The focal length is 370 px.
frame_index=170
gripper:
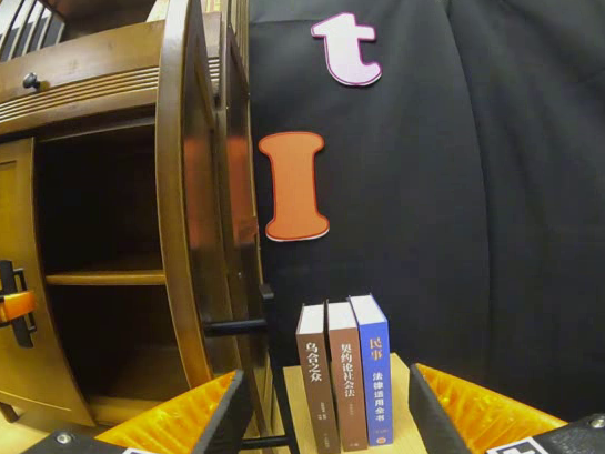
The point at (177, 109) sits 5.5 inches from the camera.
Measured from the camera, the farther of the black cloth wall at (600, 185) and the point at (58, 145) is the black cloth wall at (600, 185).
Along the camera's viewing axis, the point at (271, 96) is 37.0 inches out.
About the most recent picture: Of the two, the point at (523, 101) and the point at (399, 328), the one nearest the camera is the point at (523, 101).
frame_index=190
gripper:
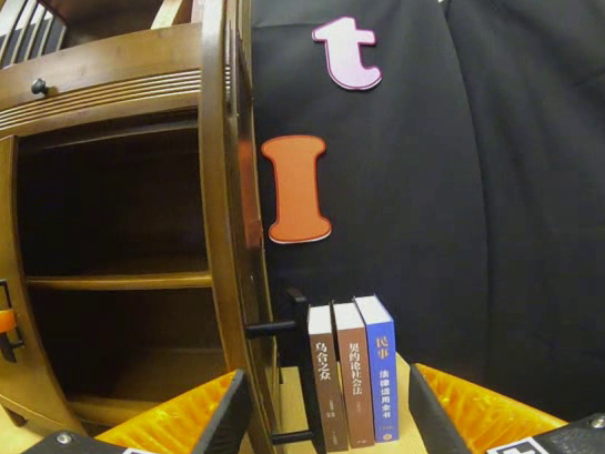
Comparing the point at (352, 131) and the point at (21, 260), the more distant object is the point at (352, 131).
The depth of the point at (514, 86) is 31.7 inches.
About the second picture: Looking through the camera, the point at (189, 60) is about 15.5 inches away.
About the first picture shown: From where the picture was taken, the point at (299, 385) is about 30.8 inches away.
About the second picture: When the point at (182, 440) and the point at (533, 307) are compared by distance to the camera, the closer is the point at (182, 440).
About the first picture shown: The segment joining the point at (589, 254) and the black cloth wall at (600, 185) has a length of 7.3 inches.
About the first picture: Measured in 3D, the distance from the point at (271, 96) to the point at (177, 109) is 34.6 inches.
